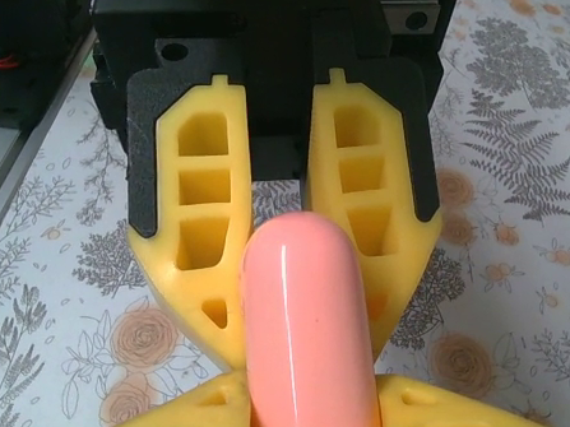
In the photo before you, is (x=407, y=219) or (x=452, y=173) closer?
(x=407, y=219)

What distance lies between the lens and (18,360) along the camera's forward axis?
289 millimetres

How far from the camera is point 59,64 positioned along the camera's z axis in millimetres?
435

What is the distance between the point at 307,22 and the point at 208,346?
3.16 inches

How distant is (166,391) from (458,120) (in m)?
0.333

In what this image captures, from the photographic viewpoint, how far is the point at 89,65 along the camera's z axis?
0.448 m

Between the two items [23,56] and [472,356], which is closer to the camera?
[472,356]

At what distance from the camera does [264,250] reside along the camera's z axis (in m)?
0.086

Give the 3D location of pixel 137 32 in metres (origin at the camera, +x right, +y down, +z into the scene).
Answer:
(-0.036, -0.044, 0.122)

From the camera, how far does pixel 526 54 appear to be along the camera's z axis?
1.708 ft

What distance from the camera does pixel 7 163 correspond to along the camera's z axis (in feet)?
1.236

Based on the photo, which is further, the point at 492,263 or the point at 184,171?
the point at 492,263

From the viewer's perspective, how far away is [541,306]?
1.096ft

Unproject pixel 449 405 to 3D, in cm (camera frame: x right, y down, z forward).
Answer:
(2.5, 3.0, 7.5)

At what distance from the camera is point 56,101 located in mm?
420

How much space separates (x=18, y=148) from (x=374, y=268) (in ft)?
1.199

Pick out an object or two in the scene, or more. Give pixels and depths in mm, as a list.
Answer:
- case (310, 338): 78 mm

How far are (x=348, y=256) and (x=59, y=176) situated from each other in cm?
33.7
